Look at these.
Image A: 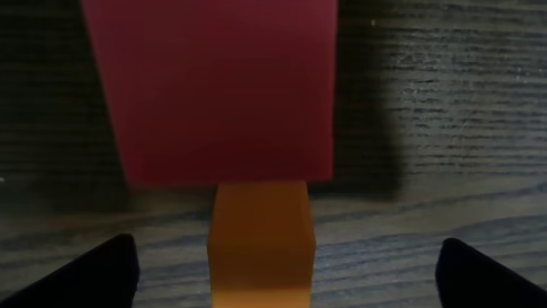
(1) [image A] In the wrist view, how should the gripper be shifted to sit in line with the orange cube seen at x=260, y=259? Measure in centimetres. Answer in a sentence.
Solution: Adjust 0.5 centimeters left and 1.0 centimeters up.
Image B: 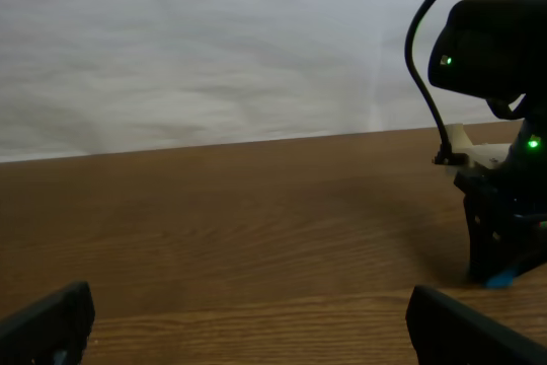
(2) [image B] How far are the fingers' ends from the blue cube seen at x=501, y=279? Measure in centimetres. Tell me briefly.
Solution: 31.2 centimeters from the fingertips.
